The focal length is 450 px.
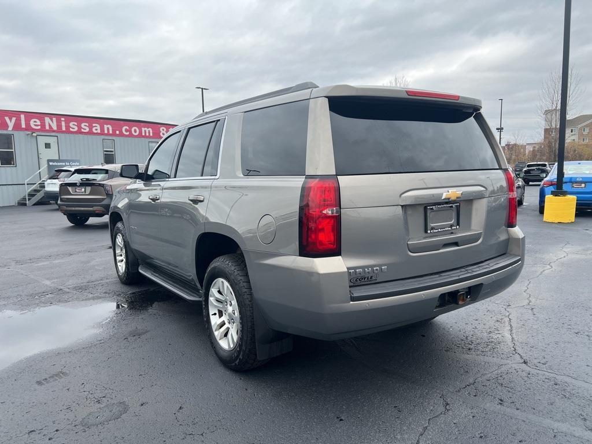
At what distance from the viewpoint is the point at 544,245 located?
7934mm

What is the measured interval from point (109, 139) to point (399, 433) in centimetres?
2774

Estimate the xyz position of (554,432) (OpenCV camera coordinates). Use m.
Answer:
(1.42, 1.15, 2.45)

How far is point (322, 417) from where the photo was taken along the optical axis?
8.75ft

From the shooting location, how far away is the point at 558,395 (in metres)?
2.83

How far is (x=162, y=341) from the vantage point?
3887 mm

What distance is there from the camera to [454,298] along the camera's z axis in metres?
2.96

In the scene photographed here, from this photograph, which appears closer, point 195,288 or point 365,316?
point 365,316

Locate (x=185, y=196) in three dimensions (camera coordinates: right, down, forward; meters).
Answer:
(-0.95, -0.22, 3.88)

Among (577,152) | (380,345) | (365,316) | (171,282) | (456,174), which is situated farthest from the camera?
(577,152)

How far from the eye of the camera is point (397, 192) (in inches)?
108

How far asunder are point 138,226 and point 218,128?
1.87m

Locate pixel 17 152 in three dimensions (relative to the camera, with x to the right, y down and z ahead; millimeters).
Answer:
(-14327, -3548, 23016)

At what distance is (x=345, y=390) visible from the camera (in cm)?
297

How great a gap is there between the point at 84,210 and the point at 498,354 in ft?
36.0

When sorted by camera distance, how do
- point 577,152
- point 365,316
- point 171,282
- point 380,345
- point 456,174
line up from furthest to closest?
1. point 577,152
2. point 171,282
3. point 380,345
4. point 456,174
5. point 365,316

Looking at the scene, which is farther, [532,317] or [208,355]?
[532,317]

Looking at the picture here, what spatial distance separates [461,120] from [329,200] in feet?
4.80

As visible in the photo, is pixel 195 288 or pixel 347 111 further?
pixel 195 288

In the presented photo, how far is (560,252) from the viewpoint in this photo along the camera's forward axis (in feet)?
24.0

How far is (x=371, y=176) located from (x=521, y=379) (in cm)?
177

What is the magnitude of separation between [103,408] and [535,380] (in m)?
2.84

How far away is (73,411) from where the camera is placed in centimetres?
278
